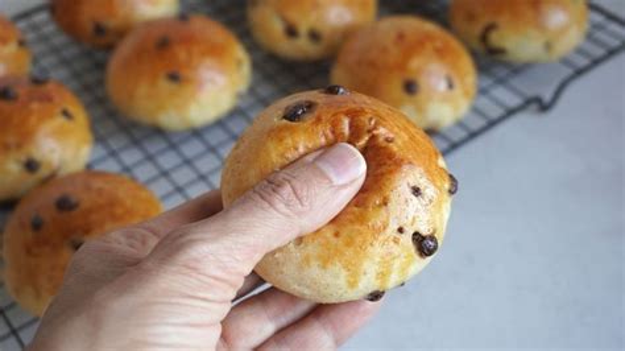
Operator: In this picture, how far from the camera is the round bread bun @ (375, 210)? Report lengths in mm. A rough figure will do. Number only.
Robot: 365
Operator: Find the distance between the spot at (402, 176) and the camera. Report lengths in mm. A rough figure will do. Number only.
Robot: 367
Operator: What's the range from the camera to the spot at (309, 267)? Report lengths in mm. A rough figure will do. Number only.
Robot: 366
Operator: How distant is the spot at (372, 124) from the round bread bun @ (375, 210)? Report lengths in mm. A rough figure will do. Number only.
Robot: 32
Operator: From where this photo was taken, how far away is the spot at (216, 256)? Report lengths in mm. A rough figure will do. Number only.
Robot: 356
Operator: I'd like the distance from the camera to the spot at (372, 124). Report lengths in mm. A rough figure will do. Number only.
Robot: 376
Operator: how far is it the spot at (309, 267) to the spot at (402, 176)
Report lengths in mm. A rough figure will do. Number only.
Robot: 45
